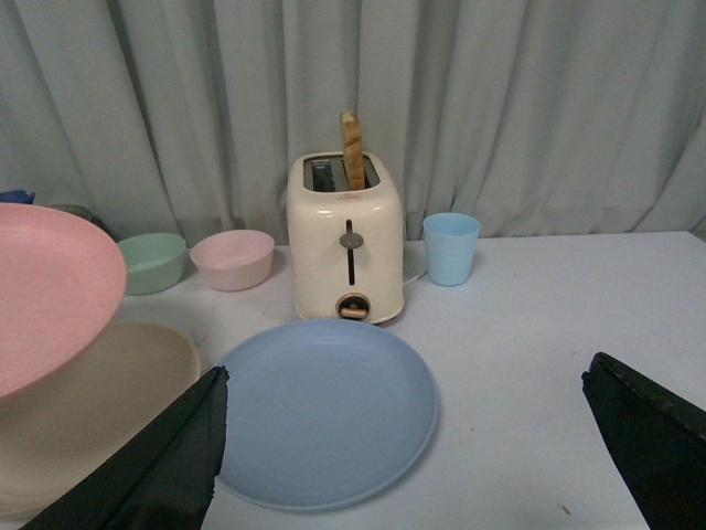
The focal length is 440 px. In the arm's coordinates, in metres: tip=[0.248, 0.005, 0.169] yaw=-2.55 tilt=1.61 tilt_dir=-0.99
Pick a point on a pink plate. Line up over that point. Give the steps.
Pink plate: pixel (62, 267)
Spot straight below the gripper: below the image
Offset right in the image: about -0.262 m
Offset up in the image: about 0.256 m
Image right, in the arm's axes = (cos(yaw), sin(yaw)) = (cos(-2.55), sin(-2.55)) = (-0.830, -0.558)
Image up, in the arm's axes = (-sin(yaw), cos(yaw)) = (0.558, -0.830)
Move = offset right * image right + offset up * image up = -0.262 * (-0.830, -0.558) + 0.256 * (0.558, -0.830) = (0.360, -0.066) m
New position = tip + move = (0.248, 0.005) + (0.360, -0.066) = (0.608, -0.061) m
Length of the move = sqrt(0.360^2 + (-0.066)^2) = 0.366 m
Lined up before the move (within 0.02 m)? 0.366 >= 0.02, so no
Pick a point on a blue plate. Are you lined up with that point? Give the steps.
Blue plate: pixel (332, 398)
Spot straight below the gripper: below the image
Offset right in the image: about -0.037 m
Offset up in the image: about 0.252 m
Image right, in the arm's axes = (cos(yaw), sin(yaw)) = (cos(-2.55), sin(-2.55)) = (-0.830, -0.558)
Image up, in the arm's axes = (-sin(yaw), cos(yaw)) = (0.558, -0.830)
Move = offset right * image right + offset up * image up = -0.037 * (-0.830, -0.558) + 0.252 * (0.558, -0.830) = (0.171, -0.189) m
New position = tip + move = (0.248, 0.005) + (0.171, -0.189) = (0.419, -0.184) m
Length of the move = sqrt(0.171^2 + (-0.189)^2) = 0.255 m
Lined up (within 0.02 m)? 0.255 >= 0.02, so no
